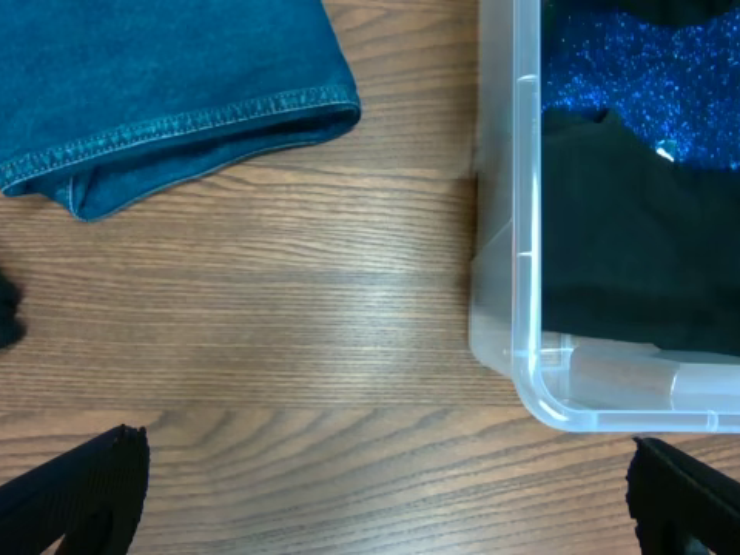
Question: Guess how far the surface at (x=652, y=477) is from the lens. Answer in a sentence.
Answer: I'd estimate 8.5 cm.

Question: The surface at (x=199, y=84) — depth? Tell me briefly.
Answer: Estimated at 29.1 cm.

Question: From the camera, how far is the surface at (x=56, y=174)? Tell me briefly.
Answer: Approximately 28.9 cm.

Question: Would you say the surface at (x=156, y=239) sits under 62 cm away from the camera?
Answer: Yes.

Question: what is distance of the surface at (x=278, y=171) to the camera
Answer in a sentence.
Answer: It's roughly 34.2 cm from the lens.

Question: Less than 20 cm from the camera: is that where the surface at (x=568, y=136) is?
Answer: No.

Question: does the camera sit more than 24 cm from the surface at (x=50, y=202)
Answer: Yes.

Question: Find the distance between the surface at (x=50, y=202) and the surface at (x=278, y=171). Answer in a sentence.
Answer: My estimate is 14.6 cm.

